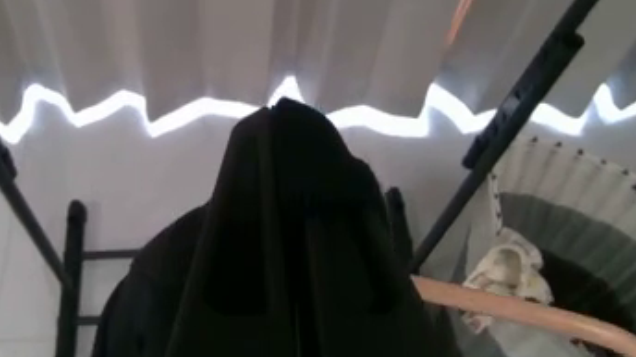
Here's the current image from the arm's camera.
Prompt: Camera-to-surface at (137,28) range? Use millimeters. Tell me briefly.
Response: About 1190 millimeters.

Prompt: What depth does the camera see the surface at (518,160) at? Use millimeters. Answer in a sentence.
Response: I'd estimate 1108 millimeters.

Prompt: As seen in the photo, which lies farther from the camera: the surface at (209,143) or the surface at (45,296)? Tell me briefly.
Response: the surface at (209,143)

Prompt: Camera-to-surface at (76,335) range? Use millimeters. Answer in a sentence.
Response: I'd say 1160 millimeters.

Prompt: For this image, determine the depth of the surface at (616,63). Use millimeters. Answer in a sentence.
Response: Its depth is about 1476 millimeters.

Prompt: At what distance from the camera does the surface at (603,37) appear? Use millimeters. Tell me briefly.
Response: Maybe 1404 millimeters.

